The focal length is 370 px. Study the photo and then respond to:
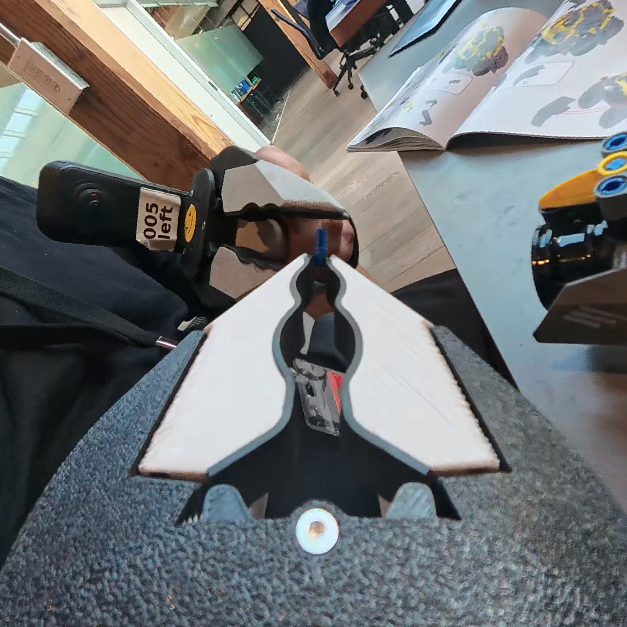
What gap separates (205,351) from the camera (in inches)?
3.53

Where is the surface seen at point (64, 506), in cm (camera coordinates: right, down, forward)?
(-3.9, 3.0, 6.0)

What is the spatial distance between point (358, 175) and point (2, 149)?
3.447 metres

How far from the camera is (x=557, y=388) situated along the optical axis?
12.9cm

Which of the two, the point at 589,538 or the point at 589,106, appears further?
the point at 589,106

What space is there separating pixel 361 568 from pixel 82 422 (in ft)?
0.750

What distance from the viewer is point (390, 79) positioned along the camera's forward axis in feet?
1.611

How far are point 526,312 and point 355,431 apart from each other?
0.119 meters

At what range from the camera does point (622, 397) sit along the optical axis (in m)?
0.115

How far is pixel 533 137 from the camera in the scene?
21.4cm

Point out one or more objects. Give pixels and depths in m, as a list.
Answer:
- open instruction booklet (522,72): 0.235 m
- grey table (498,237): 0.189 m
- short blue pin (321,242): 0.137 m

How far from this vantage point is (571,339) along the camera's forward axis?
0.355ft

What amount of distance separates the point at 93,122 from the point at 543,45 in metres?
0.901

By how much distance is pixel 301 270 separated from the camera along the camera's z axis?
0.397 feet

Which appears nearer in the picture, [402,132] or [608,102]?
[608,102]

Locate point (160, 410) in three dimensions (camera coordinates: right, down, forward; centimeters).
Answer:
(-3.1, 1.9, 7.6)

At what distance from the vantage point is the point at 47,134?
139.65 inches

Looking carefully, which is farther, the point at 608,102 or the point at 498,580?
the point at 608,102
